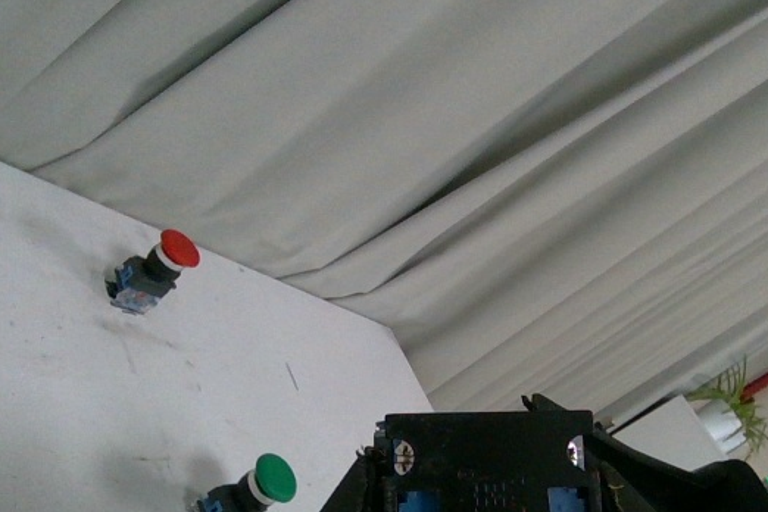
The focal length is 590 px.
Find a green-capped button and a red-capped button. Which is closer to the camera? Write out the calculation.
Green-capped button: at (277, 481), depth ≈ 42.0 cm
Red-capped button: at (178, 246), depth ≈ 48.8 cm
Comparison: 42.0 < 48.8
Closer to the camera: green-capped button
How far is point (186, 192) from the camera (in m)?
0.574
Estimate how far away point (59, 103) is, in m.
0.441
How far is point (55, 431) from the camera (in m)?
0.378
